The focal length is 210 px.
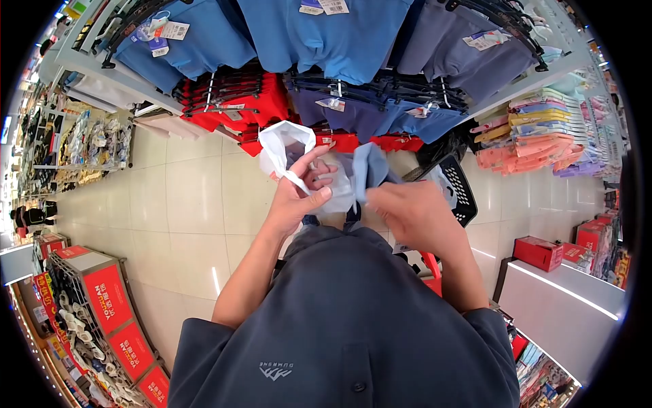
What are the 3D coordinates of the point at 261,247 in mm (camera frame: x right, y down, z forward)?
(-90, 74, 330)

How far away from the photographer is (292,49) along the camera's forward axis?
0.42 m

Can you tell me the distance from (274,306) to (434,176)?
108.0 cm

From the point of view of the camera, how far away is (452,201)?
3.519ft

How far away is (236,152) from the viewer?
1.43 metres

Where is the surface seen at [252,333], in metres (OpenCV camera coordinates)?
(-0.082, 0.168, 0.221)

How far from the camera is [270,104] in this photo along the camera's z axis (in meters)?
0.62

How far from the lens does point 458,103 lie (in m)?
0.52

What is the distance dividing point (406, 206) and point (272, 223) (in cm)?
20.6

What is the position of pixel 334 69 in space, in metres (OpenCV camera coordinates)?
(0.045, -0.336, 0.452)

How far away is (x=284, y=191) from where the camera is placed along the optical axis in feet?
1.07

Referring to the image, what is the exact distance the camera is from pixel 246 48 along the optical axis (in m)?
0.39

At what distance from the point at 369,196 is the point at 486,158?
1.04 meters

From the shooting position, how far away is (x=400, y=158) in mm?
1326

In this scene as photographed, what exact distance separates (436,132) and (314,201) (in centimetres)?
75.2

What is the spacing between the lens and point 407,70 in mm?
434
